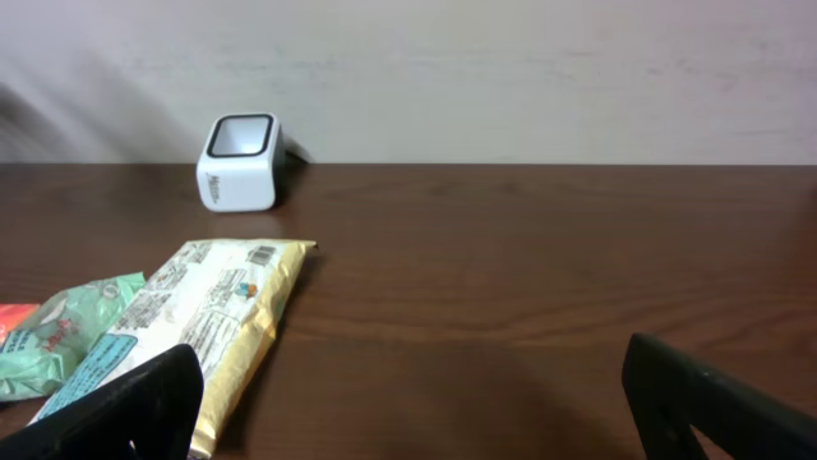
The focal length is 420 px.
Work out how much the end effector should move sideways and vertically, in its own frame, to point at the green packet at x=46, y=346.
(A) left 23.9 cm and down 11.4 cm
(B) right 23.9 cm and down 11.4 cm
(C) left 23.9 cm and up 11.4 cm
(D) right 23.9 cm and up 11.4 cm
A
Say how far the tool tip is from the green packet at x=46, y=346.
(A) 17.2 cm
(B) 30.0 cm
B
